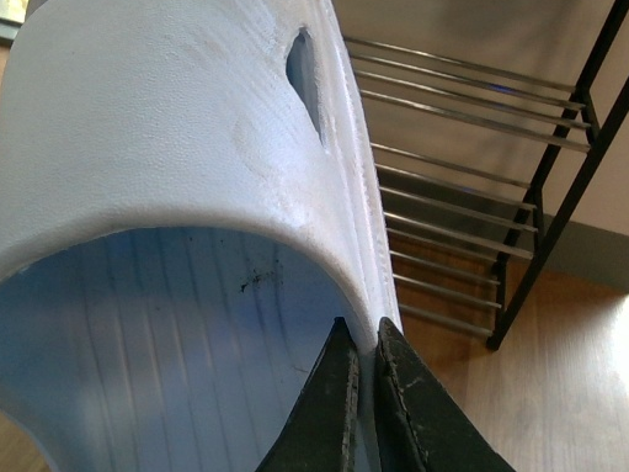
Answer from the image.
The direct distance between the spot at pixel <440, 290> and the pale lilac-white slipper near <176, 169> works out to 30.7 in.
The distance between the lens and the spot at pixel <361, 213> is 3.9 in.
The distance between the camera and the pale lilac-white slipper near <176, 169> comes out to 2.8 in.
Of the two, the spot at pixel <99, 127> and the spot at pixel <485, 321>, the farther is the spot at pixel <485, 321>.
In this image, the spot at pixel <440, 290> is behind the spot at pixel <532, 422> by roughly 5.6 in.
The estimated depth of the spot at pixel <265, 42> from the camera is 3.7 in.
